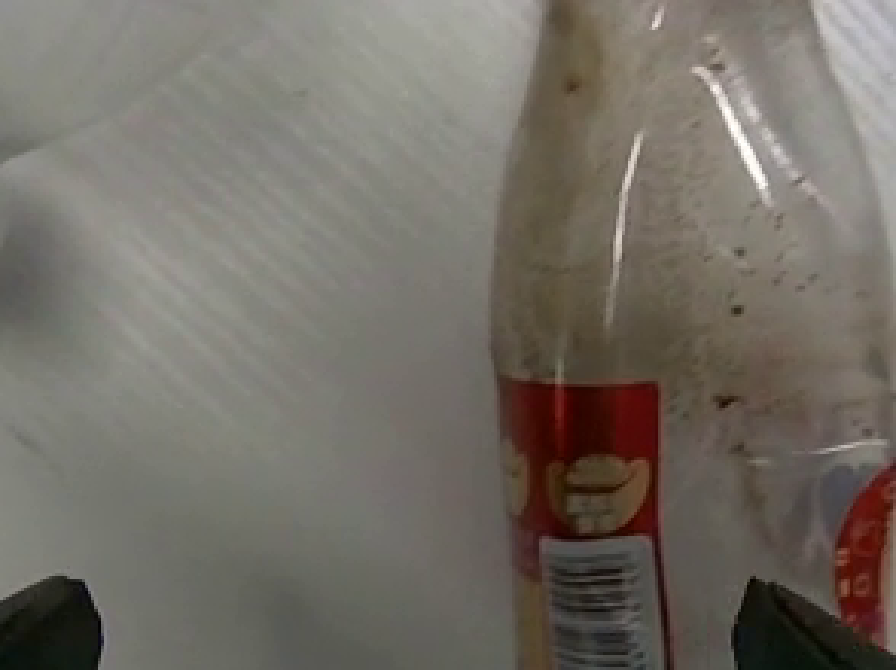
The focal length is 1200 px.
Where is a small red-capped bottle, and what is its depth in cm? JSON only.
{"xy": [693, 275], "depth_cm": 15.7}
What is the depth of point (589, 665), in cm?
16.7
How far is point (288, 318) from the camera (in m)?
0.21
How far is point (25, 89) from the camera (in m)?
0.15
